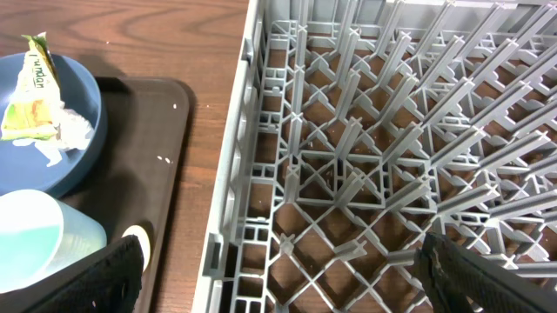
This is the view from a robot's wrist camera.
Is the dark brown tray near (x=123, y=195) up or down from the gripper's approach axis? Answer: Move down.
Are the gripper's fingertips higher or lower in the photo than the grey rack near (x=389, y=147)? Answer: In the photo, the gripper's fingertips appear lower than the grey rack near (x=389, y=147).
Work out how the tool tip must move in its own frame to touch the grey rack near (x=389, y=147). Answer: Move the gripper 11.8 centimeters right, 4.4 centimeters down and 20.2 centimeters forward.
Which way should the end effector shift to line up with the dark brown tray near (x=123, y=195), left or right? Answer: Hmm, left.
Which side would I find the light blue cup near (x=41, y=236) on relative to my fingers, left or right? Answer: The answer is left.
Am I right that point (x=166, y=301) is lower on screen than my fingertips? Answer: Yes.
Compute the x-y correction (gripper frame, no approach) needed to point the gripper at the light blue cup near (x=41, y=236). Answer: You'd move 22.4 centimeters left and 11.0 centimeters down.
